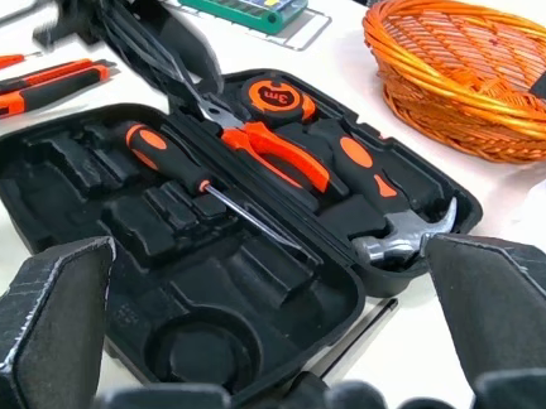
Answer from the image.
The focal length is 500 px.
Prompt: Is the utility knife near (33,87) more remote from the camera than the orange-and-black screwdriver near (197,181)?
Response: Yes.

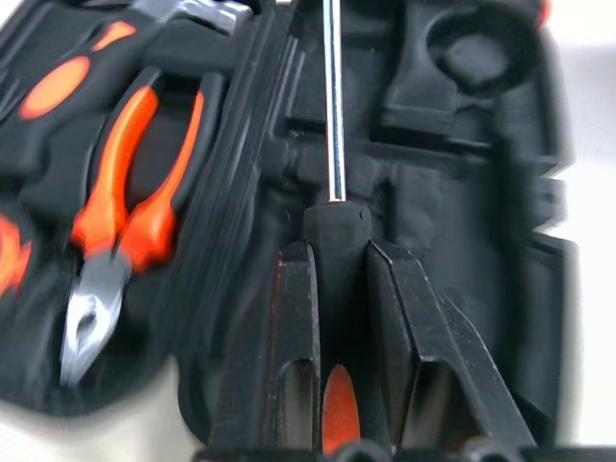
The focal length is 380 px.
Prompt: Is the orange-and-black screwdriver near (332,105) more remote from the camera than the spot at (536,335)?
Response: No.

